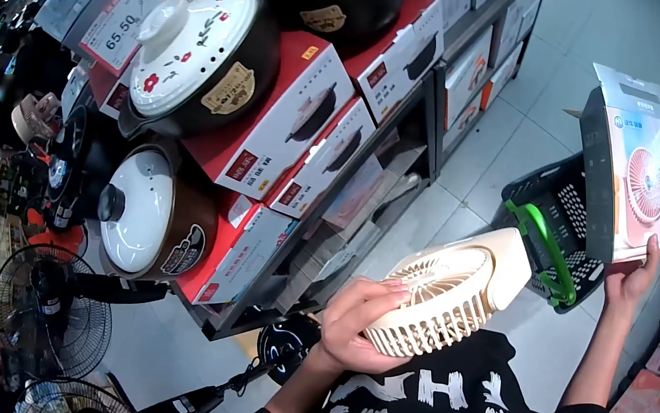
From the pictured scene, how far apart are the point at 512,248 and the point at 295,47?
374 millimetres

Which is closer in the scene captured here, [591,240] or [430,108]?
[591,240]

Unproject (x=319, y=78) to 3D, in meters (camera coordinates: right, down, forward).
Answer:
(-0.017, -0.172, 0.381)

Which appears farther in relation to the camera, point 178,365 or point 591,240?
point 178,365

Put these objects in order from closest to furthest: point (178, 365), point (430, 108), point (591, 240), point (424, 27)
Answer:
point (591, 240) < point (424, 27) < point (430, 108) < point (178, 365)

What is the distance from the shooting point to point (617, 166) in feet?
0.863

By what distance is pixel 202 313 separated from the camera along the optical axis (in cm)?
64.3

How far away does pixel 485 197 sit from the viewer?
1.318m

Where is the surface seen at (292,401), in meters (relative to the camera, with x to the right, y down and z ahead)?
(-0.054, 0.242, 0.322)

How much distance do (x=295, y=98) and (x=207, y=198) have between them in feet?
0.716

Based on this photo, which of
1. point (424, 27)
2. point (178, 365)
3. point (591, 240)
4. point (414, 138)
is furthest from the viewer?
point (178, 365)

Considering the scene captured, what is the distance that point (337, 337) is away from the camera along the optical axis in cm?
26.7

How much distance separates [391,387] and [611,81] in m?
0.525

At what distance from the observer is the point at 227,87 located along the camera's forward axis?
0.933ft

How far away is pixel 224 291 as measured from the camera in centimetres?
55.5

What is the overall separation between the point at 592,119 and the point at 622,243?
187 millimetres

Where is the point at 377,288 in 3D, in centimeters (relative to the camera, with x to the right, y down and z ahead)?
(4.5, 7.9, 28.2)

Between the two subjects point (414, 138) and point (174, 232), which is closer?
point (174, 232)

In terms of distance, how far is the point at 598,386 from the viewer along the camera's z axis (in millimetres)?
246

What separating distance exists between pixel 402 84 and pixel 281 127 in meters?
0.275

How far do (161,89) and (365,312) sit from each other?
0.306 metres

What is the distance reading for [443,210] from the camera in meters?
1.370

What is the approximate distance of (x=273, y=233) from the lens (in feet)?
1.837
